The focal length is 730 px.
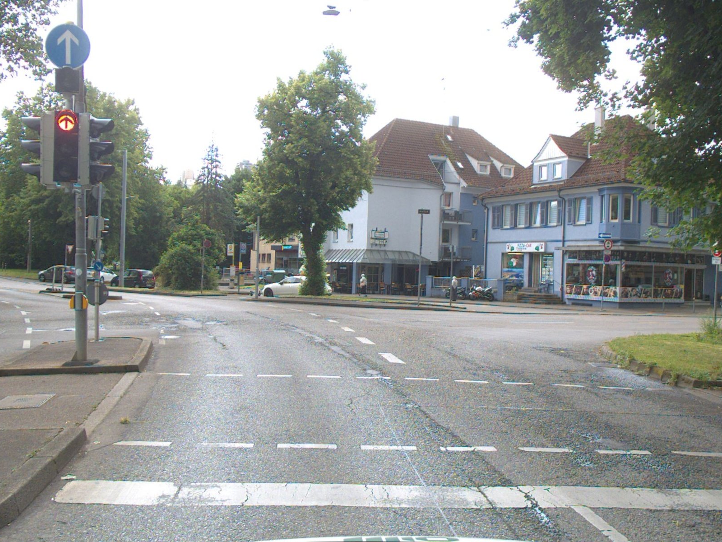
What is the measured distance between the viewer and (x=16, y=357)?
12.3 metres

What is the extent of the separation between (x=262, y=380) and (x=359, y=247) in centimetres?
4796

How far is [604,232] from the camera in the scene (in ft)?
136

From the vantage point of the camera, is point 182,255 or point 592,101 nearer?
point 592,101

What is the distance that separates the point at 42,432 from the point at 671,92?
595 inches

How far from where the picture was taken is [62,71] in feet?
31.0

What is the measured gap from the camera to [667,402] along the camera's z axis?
9268 mm

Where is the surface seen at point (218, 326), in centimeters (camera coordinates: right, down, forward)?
(-368, 136, 1876)

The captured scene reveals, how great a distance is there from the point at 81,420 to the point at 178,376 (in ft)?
9.97

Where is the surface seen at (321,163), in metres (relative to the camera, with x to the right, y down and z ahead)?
(-1.93, -5.05, 35.84)

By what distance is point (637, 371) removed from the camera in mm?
12398

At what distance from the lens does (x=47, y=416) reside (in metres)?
7.19

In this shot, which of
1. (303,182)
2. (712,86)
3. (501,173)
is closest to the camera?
(712,86)

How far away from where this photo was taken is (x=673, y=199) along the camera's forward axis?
15.6m

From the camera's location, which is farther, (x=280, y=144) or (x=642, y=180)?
(x=280, y=144)

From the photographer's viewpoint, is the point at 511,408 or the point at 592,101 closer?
the point at 511,408

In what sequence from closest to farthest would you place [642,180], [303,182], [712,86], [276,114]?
[712,86] → [642,180] → [276,114] → [303,182]

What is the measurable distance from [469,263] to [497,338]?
143 feet

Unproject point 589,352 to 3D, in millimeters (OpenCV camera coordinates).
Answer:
(4927, 1666, 15687)

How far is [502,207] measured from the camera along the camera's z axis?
53.5 meters

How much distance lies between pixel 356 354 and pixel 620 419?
6105 mm

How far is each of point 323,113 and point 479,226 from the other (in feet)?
94.6

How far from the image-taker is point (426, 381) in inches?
396
